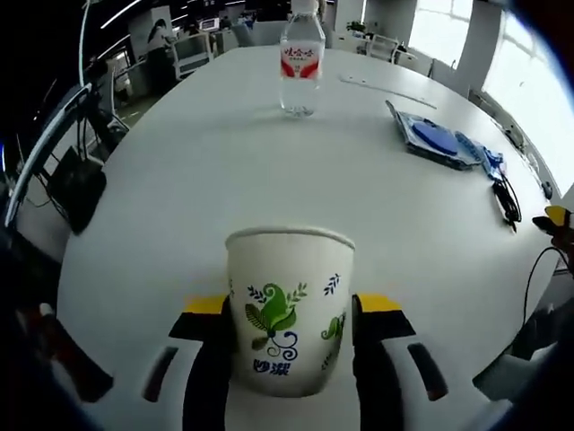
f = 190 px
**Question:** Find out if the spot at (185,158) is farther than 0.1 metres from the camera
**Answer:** Yes.

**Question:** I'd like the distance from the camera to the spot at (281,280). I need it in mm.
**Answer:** 75 millimetres from the camera.

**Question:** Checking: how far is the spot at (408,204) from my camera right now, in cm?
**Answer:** Roughly 17 centimetres.

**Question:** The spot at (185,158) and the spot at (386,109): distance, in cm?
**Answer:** Approximately 35 centimetres.

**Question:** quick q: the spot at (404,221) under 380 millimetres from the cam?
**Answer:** Yes.

